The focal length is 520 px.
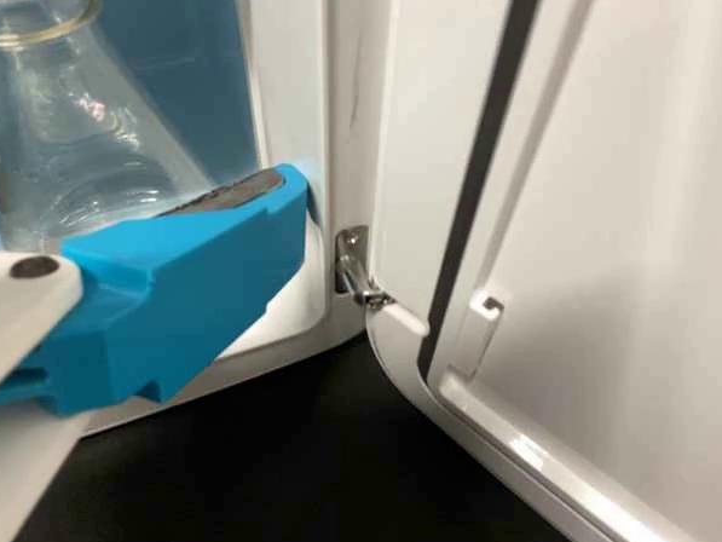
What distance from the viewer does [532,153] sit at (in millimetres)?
110

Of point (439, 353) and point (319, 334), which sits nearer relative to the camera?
point (439, 353)

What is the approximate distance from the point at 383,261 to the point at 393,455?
77 mm

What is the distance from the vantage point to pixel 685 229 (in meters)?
0.10

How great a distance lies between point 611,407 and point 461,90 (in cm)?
8.8

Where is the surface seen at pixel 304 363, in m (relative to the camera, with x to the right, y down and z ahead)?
(-0.024, 0.038, 0.217)

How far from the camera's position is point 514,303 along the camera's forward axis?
13.8 cm

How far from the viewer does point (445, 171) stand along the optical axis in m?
0.12

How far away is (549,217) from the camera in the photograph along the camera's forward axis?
0.384 feet

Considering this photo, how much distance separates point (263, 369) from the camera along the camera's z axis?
201 mm

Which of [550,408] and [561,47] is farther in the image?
[550,408]

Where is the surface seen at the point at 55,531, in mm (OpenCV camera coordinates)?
(-102, 87, 177)

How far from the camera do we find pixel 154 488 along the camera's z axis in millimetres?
186

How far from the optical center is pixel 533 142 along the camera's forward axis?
0.353 ft

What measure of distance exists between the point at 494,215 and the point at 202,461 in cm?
13.9

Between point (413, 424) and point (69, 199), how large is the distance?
190 millimetres

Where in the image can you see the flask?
[70, 114]

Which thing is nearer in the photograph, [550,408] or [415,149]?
[415,149]
